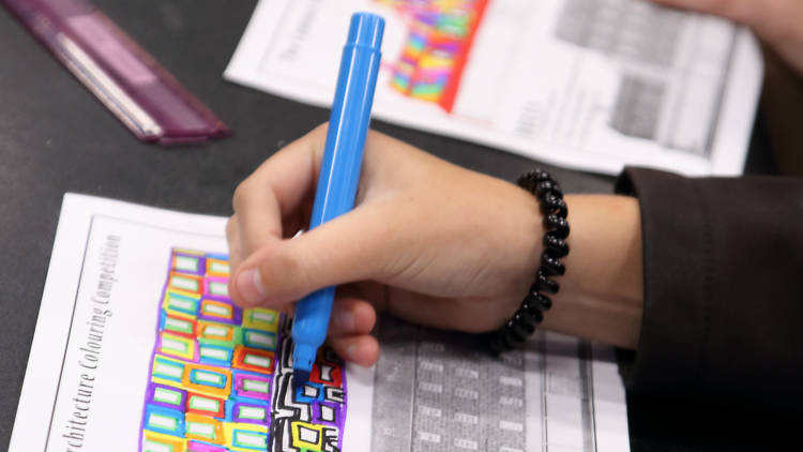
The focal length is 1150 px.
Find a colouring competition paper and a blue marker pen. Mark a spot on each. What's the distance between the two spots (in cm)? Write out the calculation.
Colouring competition paper: pixel (237, 365), depth ≈ 39.6 cm
Blue marker pen: pixel (341, 174), depth ≈ 38.9 cm
Offset across the image ≈ 7.5 cm
Depth offset = 39.6 − 38.9 = 0.7 cm
Straight-line distance = √(offset across the image² + depth offset²) = √(7.5² + 0.7²) = 7.5 cm
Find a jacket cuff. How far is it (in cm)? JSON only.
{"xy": [669, 282], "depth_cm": 40.9}
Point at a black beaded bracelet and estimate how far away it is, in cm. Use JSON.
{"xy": [546, 268], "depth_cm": 41.0}
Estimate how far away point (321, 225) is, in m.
0.38
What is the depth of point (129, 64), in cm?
47.2
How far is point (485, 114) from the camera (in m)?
0.49
